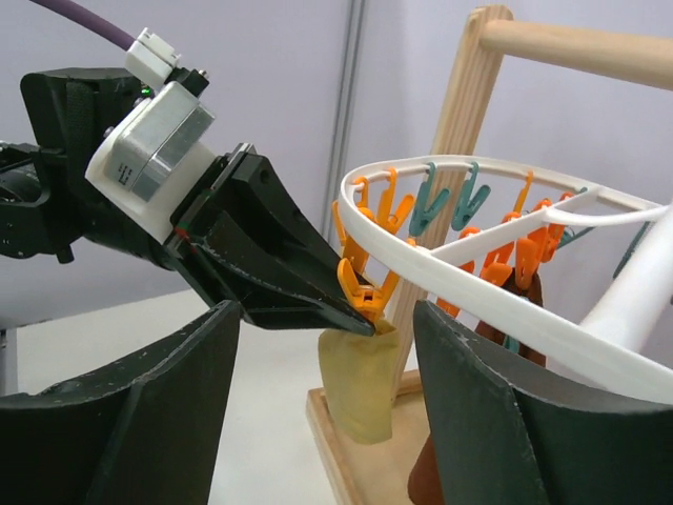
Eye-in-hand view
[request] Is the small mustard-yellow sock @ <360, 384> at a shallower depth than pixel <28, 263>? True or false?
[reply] True
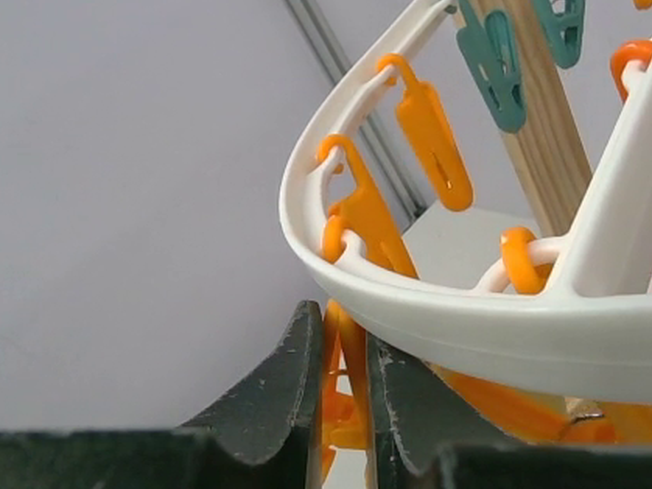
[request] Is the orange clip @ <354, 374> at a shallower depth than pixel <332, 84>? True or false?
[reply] True
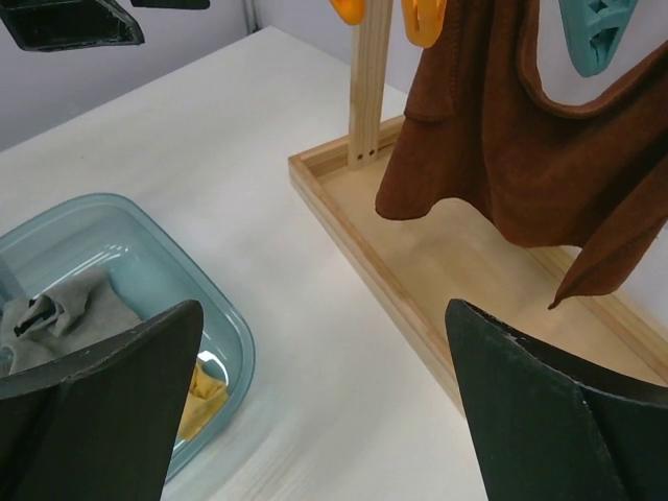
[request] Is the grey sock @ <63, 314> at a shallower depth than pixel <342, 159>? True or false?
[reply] True
